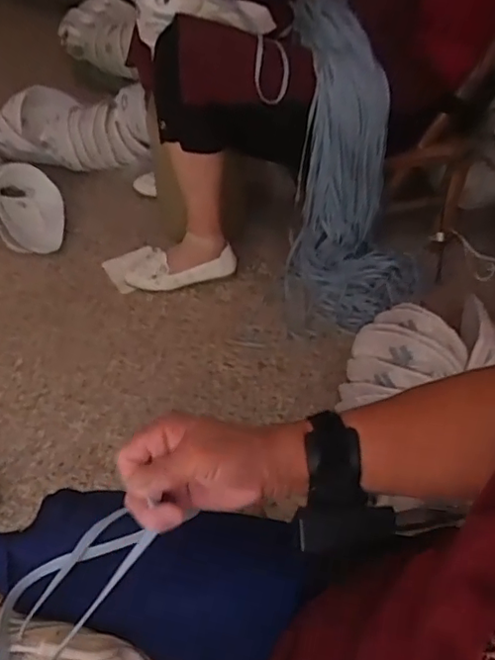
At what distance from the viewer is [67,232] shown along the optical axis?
135.6 centimetres

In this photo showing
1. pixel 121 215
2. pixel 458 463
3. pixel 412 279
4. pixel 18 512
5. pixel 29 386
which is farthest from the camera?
pixel 121 215

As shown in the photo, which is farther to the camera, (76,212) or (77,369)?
(76,212)

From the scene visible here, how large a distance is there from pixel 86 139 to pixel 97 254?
31.0cm

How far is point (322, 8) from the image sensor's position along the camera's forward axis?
3.547 feet

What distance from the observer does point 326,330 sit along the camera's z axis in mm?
1163

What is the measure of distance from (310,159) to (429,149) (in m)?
0.223

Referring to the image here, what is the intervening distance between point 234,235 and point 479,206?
0.550 meters

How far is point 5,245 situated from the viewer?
4.418 feet

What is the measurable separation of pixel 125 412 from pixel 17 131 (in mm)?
802

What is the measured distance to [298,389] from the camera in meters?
1.081

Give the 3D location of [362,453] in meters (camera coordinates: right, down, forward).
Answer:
(0.080, 0.088, 0.397)

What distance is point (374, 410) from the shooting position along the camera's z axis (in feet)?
1.323

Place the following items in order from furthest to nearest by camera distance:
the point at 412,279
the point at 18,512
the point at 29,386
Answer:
the point at 412,279 > the point at 29,386 > the point at 18,512

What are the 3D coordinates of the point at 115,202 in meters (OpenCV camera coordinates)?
(-0.313, -0.288, 1.435)

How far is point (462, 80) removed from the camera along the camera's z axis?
110.5 cm

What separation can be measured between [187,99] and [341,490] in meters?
0.795

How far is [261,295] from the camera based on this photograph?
4.069ft

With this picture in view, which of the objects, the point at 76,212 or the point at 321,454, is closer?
the point at 321,454

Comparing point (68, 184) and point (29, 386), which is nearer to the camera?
point (29, 386)

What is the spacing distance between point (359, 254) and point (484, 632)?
1.097m

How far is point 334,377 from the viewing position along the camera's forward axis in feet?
3.614

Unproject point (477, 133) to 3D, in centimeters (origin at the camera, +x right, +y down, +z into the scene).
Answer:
(46.8, -38.7, 127.1)
